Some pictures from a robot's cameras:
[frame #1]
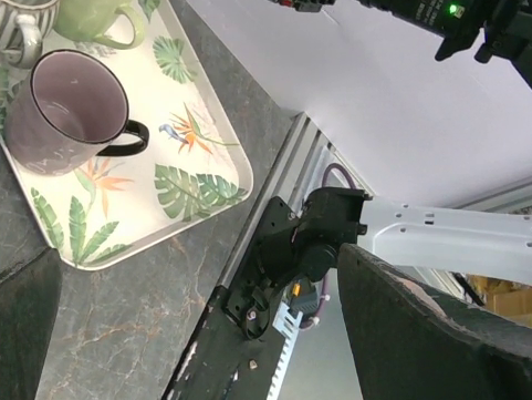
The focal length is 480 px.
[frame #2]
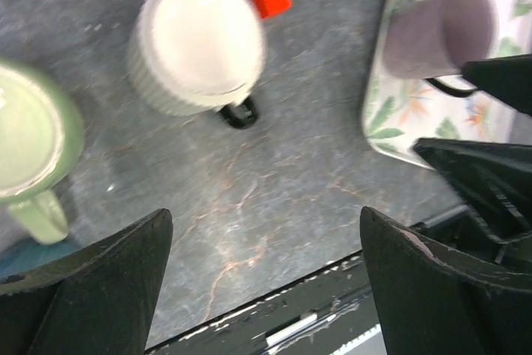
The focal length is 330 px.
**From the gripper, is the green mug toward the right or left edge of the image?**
Left.

